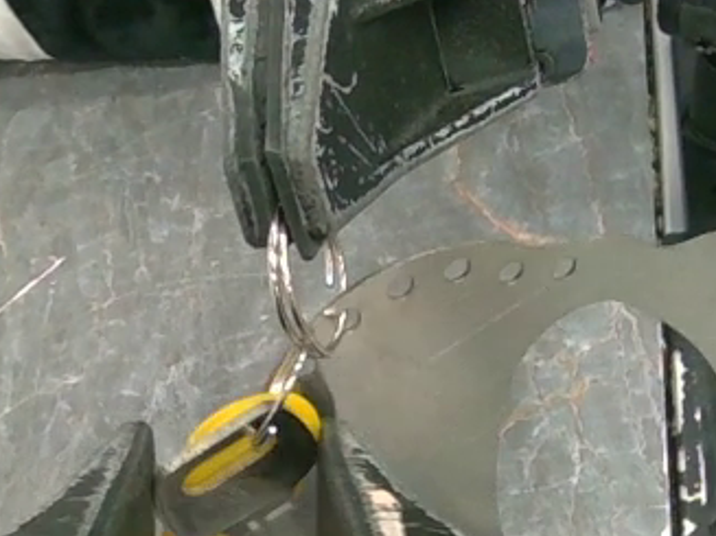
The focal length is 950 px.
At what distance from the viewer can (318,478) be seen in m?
0.14

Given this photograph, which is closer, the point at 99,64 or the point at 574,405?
the point at 574,405

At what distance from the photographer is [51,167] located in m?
0.68

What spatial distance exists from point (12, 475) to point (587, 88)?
427 mm

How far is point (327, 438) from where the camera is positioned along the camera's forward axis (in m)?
0.14

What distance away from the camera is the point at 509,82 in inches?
7.05

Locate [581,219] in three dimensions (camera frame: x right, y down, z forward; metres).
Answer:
(0.126, -0.026, 0.564)

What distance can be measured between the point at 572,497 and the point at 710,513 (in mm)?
60

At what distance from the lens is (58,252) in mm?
622

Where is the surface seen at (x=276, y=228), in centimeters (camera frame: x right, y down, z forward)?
(-1.1, -0.5, 12.0)

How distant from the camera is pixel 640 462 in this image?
1.527 ft

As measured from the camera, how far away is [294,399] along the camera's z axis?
0.476 feet

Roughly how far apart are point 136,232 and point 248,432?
1.640 feet

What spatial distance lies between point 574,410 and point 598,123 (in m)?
0.20

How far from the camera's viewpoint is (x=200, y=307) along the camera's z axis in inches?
22.49

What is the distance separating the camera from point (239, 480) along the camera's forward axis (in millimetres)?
138

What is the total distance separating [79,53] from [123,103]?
0.05 m

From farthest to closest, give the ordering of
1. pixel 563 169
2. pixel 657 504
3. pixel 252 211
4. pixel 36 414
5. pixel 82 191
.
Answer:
pixel 82 191
pixel 563 169
pixel 36 414
pixel 657 504
pixel 252 211

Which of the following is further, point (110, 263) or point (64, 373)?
point (110, 263)

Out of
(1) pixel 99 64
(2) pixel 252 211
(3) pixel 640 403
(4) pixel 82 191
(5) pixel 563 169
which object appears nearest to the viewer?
(2) pixel 252 211

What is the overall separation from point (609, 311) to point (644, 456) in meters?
0.09

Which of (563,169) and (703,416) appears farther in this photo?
(563,169)

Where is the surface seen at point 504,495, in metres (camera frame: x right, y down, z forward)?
(0.070, 0.111, 0.465)
